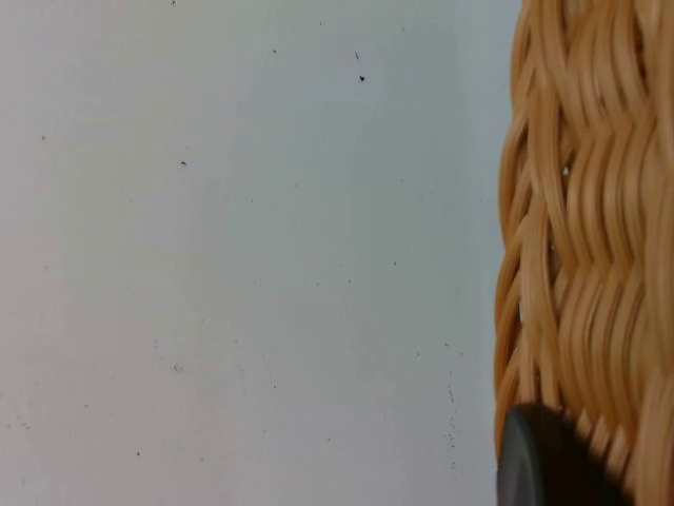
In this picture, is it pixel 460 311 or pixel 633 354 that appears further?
pixel 460 311

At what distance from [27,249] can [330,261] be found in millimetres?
122

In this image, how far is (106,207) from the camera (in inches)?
9.90

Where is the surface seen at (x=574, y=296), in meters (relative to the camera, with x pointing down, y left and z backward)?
(0.005, -0.036, -0.099)

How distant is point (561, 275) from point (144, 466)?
0.200 metres

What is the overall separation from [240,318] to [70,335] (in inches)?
2.58

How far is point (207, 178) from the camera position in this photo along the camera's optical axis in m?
0.269

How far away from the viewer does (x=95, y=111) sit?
0.827 feet

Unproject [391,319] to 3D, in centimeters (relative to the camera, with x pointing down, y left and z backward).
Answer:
(2.6, -2.4, -30.5)

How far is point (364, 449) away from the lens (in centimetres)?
29.5

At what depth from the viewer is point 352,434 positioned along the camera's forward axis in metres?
0.292

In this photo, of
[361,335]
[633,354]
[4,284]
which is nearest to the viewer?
[633,354]

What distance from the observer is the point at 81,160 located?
0.816ft

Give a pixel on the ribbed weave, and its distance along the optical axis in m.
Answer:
[590,242], 0.097 m

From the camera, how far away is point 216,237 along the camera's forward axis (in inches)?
10.60

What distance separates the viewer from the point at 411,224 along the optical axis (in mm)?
314

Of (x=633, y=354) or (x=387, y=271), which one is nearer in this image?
(x=633, y=354)

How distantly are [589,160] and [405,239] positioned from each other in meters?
0.214
